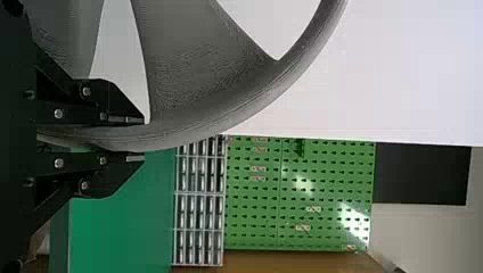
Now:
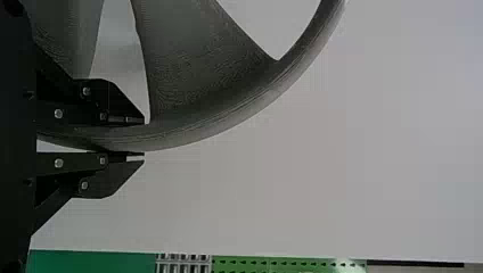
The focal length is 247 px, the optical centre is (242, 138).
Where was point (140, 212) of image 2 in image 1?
hidden
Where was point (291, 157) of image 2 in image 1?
hidden
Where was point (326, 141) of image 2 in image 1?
[345, 28]
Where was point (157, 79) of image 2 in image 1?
moved
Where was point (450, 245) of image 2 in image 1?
[460, 129]
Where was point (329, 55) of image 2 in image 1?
out of view
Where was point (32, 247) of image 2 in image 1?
hidden
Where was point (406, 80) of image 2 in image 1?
out of view
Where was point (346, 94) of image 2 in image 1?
out of view
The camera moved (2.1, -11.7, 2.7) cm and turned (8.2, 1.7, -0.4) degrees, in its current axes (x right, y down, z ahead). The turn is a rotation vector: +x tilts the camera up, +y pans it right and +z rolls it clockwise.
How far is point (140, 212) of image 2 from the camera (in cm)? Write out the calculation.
Same point in image 1: hidden, so can't triangulate
Estimated depth: about 34.0 cm
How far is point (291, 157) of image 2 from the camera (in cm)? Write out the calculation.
Same point in image 1: hidden, so can't triangulate
Estimated depth: about 36.3 cm
